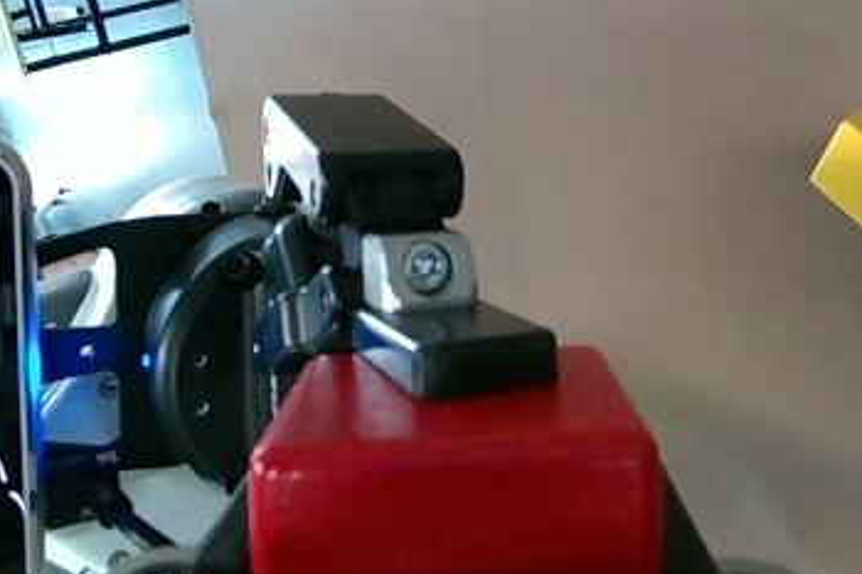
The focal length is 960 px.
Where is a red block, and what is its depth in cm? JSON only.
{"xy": [456, 555], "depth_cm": 11.6}
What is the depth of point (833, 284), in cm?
62.4
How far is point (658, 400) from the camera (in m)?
0.819
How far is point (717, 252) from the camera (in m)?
0.702
